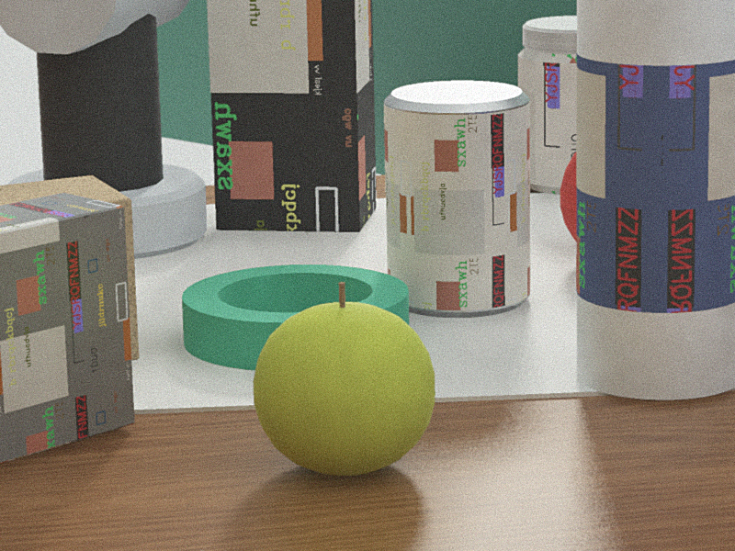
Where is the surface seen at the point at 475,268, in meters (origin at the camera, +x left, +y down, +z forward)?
(-0.054, -0.003, 1.133)

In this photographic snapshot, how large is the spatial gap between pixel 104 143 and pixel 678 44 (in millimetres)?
423

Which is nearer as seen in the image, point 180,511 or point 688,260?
point 180,511

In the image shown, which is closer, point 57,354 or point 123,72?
point 57,354

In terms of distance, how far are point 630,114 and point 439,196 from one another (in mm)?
170

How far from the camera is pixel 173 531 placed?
34.05 inches

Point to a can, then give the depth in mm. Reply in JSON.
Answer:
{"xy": [458, 196], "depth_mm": 1124}

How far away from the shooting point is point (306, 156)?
1.323 metres

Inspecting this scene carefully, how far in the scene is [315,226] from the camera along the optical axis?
4.372ft

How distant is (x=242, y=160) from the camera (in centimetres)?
133.0

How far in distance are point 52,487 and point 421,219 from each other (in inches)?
11.37

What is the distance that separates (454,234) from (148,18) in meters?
0.260

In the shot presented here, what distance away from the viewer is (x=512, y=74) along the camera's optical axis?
566.0 centimetres

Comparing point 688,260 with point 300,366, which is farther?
point 688,260

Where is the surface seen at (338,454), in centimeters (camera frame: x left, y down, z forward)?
(1.1, 7.1, 89.6)

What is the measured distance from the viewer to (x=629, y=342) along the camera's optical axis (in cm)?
100.2

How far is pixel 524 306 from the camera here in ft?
3.814

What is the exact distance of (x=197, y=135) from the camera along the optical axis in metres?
6.512
